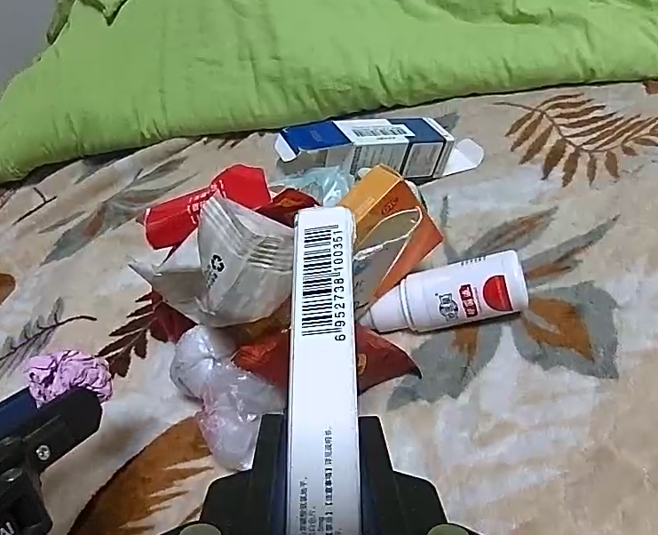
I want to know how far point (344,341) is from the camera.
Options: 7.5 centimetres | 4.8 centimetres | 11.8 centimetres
11.8 centimetres
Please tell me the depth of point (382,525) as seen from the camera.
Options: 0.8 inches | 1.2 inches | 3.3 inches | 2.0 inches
3.3 inches
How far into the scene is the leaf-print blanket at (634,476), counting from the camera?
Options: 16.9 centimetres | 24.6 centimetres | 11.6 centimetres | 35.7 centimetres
16.9 centimetres
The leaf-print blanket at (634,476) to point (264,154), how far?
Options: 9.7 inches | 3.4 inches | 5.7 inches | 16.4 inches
16.4 inches
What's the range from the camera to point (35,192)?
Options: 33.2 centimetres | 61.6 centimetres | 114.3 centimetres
61.6 centimetres
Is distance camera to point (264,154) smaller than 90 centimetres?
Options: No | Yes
Yes
